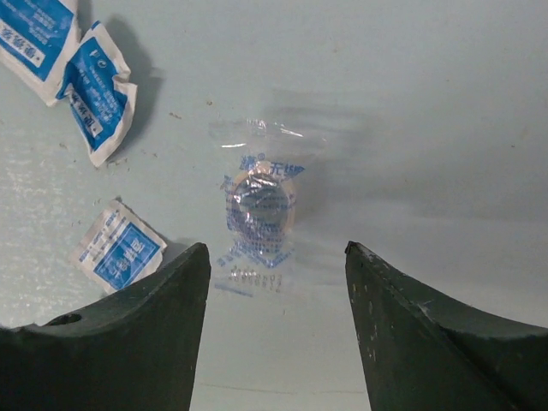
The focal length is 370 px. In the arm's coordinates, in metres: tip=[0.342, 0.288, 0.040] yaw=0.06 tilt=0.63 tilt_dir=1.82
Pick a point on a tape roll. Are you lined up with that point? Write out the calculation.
Tape roll: at (260, 196)
Spot straight below the gripper: (284, 228)
Error right in the image ≈ -0.011 m
Error up in the image ≈ 0.015 m
Image right, in the arm's axes = (cos(yaw), sin(yaw)) = (cos(0.06), sin(0.06)) = (0.998, 0.060)
Image up, in the arm's axes = (-sin(yaw), cos(yaw)) = (-0.060, 0.998)
Move = error right × image right + error up × image up = -0.011 × (0.998, 0.060) + 0.015 × (-0.060, 0.998) = (-0.012, 0.014) m
New position = tip + move = (0.342, 0.288) + (-0.012, 0.014) = (0.330, 0.302) m
Distance to move = √((-0.012)² + 0.014²) = 0.018 m
Lined up (within 0.02 m)? 0.018 < 0.02, so yes
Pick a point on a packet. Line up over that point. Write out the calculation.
Packet: at (116, 254)
Spot straight below the gripper: (284, 228)
Error right in the image ≈ -0.089 m
Error up in the image ≈ -0.020 m
Image right, in the arm's axes = (cos(yaw), sin(yaw)) = (cos(0.06), sin(0.06)) = (0.998, 0.060)
Image up, in the arm's axes = (-sin(yaw), cos(yaw)) = (-0.060, 0.998)
Move = error right × image right + error up × image up = -0.089 × (0.998, 0.060) + (-0.020) × (-0.060, 0.998) = (-0.088, -0.025) m
New position = tip + move = (0.342, 0.288) + (-0.088, -0.025) = (0.254, 0.263) m
Distance to move = √((-0.088)² + (-0.025)²) = 0.091 m
Lined up to begin with (within 0.02 m)? 0.091 ≥ 0.02, so no
